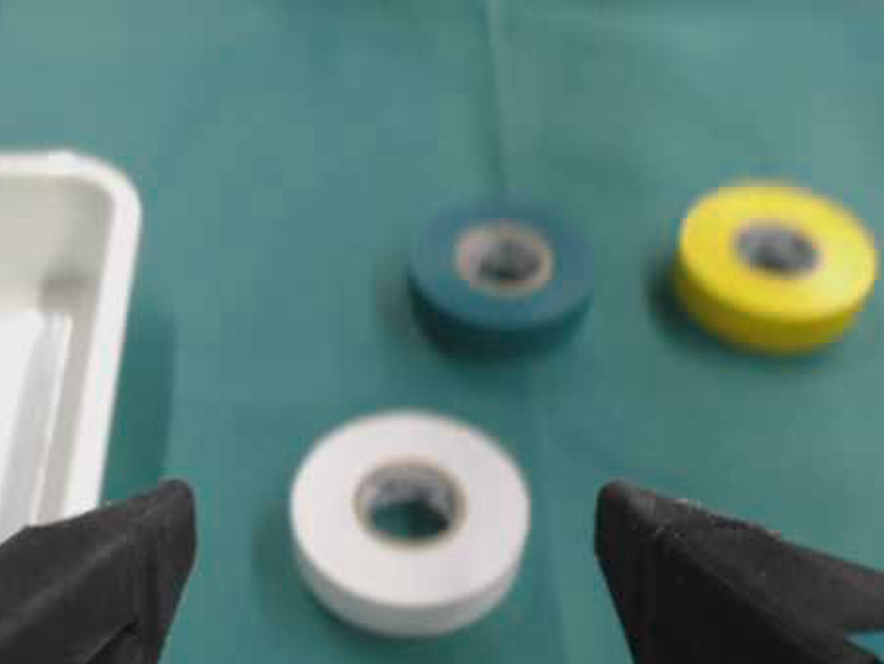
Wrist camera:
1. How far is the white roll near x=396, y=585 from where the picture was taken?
0.378 m.
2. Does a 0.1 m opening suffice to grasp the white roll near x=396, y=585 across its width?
Yes.
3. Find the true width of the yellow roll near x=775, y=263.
0.074 m.
